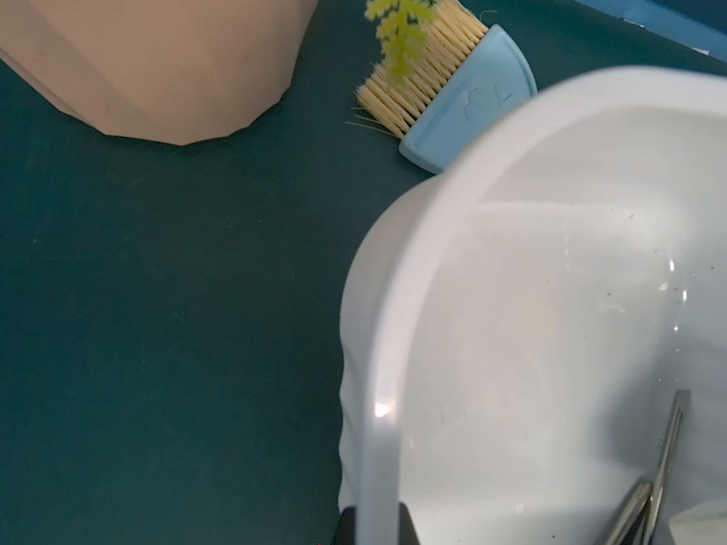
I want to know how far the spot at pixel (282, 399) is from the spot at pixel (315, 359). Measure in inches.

about 0.9 inches

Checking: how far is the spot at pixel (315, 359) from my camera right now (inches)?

about 8.0 inches

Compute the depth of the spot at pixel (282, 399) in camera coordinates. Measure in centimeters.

about 19.7 centimeters

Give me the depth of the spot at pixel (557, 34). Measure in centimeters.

about 28.4 centimeters

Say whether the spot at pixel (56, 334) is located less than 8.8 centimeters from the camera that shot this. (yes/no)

no

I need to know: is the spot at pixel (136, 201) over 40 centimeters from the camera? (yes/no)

no

